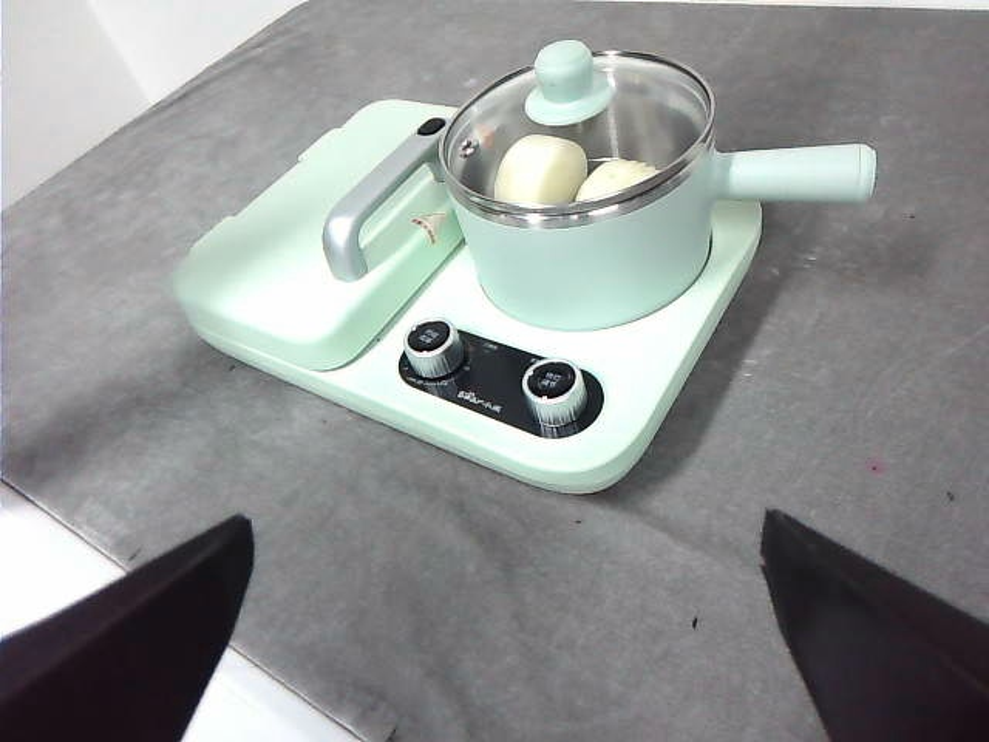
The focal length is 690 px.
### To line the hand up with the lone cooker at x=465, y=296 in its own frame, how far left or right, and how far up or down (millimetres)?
left by 27 mm, then down by 50 mm

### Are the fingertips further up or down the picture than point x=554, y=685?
up

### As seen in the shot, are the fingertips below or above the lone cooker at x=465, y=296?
below

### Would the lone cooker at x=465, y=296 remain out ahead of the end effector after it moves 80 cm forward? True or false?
false

